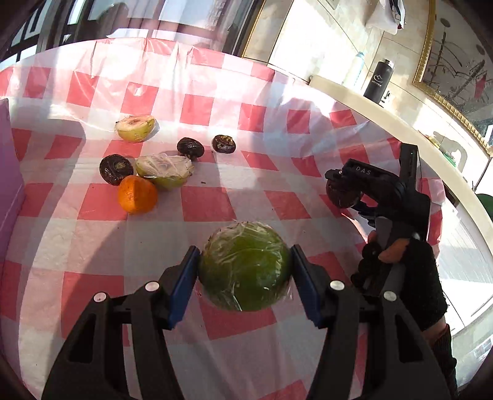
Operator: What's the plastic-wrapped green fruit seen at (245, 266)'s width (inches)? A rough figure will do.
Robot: 2 inches
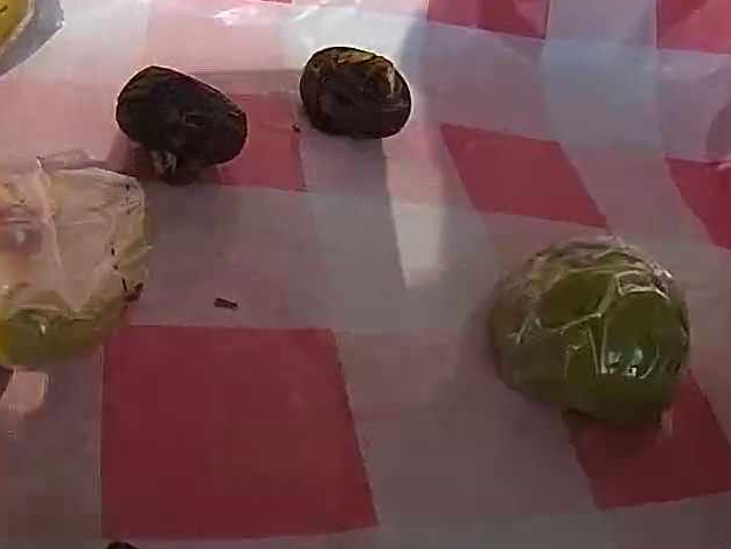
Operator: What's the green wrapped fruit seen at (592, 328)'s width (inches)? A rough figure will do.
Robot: 2 inches
